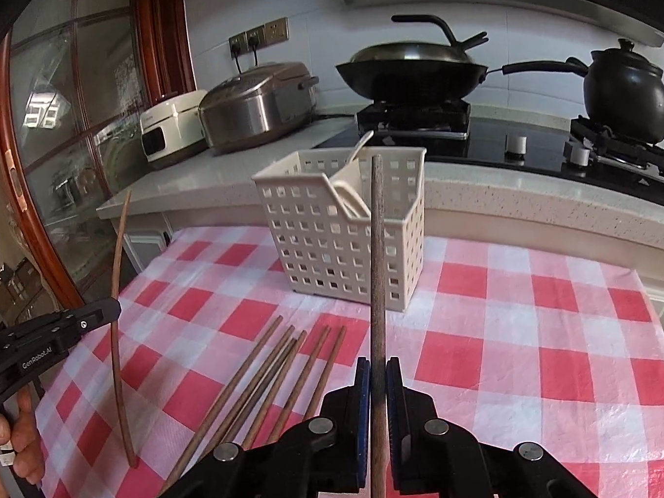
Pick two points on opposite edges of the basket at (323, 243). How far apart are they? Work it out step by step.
Real size ≈ 16.2 cm
Edge pixels: (336, 298), (339, 149)
Size in pixels = sqrt((339 - 336)^2 + (298 - 149)^2) = 149 px
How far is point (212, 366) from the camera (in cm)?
27.7
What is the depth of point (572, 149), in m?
0.340
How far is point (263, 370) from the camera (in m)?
0.265
